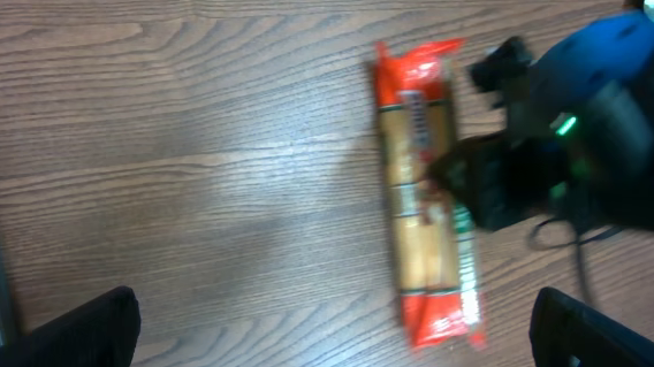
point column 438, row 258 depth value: 0.376m
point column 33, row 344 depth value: 0.068m
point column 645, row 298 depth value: 0.474m
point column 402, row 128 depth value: 0.358m
